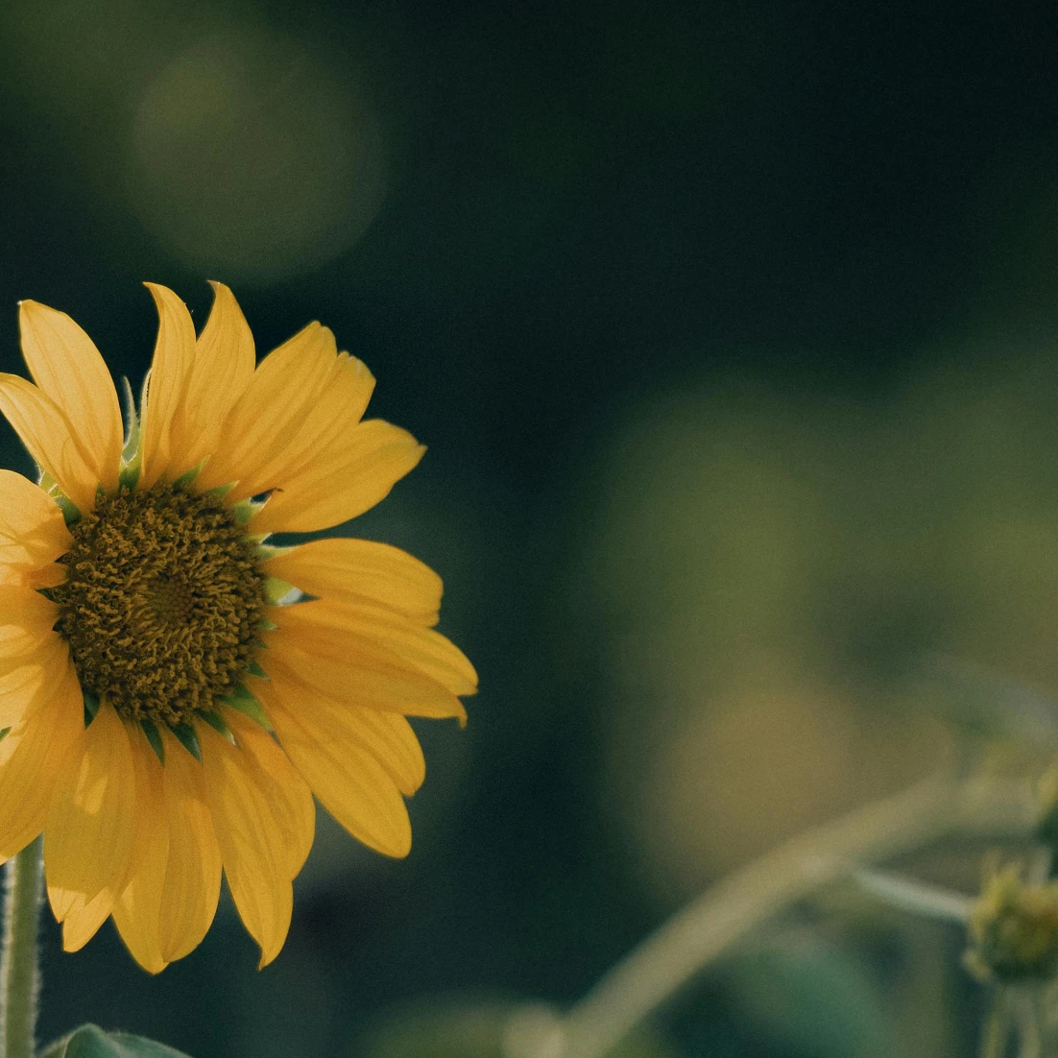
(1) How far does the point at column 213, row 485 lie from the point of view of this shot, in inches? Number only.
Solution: 17.5
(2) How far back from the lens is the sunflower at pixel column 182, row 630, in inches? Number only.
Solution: 17.1
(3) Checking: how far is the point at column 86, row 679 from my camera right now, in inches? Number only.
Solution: 17.3
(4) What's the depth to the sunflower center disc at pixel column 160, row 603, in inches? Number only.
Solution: 17.0
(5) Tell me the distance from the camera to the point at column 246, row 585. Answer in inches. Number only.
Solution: 17.8
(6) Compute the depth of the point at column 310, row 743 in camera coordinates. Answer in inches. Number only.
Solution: 17.6
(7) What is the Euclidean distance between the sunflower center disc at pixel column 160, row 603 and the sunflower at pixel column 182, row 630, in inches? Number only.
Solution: 0.2
